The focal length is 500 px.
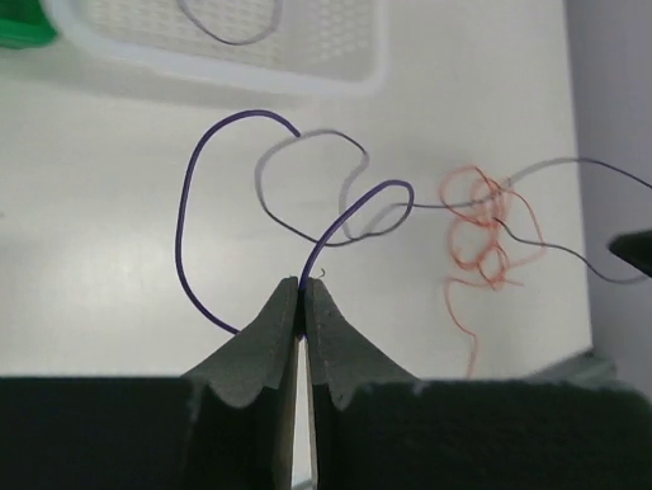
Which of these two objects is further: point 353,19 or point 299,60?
point 299,60

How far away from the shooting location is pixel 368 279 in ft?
1.781

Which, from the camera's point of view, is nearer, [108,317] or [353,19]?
[108,317]

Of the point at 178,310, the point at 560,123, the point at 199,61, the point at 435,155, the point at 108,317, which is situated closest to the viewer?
the point at 199,61

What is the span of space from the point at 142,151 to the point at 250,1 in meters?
0.179

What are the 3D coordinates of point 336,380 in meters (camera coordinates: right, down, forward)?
(0.001, 0.020, 0.075)

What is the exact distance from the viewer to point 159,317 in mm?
409

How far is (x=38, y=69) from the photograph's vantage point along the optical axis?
0.357 metres

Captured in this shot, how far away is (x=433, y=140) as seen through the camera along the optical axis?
61.4 cm

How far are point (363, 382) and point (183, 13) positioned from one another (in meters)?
0.454

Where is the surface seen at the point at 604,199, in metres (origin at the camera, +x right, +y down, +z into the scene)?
(0.468, -0.076, 0.865)

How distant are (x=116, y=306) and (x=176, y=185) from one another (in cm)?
11.1

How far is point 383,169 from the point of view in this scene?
56.3cm

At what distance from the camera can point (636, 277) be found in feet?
2.749

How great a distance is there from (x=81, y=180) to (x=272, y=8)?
0.798ft

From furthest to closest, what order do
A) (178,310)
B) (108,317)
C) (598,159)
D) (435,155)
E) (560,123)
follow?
1. (598,159)
2. (560,123)
3. (435,155)
4. (178,310)
5. (108,317)

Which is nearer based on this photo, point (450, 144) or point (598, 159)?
point (450, 144)

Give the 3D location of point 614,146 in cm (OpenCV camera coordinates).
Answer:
(47.6, -16.2, 84.6)

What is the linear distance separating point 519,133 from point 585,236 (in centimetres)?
26.2

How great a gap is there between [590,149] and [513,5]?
0.975ft

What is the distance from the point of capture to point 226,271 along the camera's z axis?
44.4 cm

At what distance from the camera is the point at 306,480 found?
0.062 meters

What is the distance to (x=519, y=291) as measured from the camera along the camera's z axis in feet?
2.348
